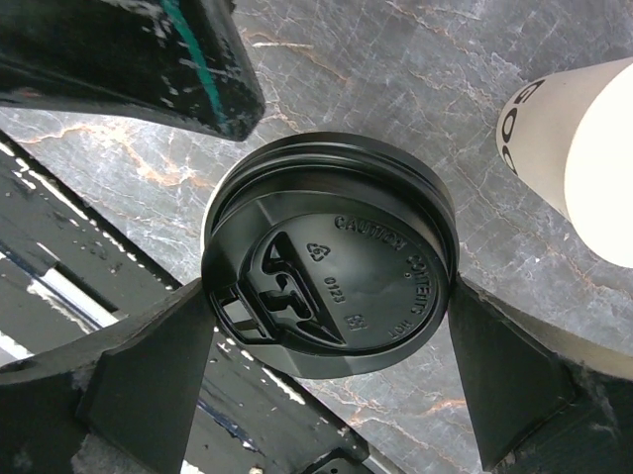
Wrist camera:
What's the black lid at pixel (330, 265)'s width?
Approx. 0.080 m.
